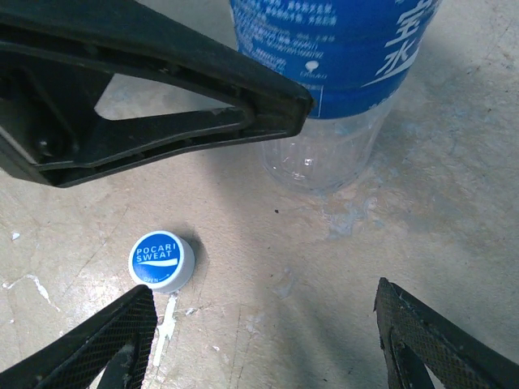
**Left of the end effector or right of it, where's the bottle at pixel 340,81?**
Right.

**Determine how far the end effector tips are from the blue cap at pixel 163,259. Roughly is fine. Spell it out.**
Eight centimetres.

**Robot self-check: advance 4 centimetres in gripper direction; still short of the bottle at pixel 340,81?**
No.

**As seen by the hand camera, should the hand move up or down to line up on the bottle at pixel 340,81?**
Up.

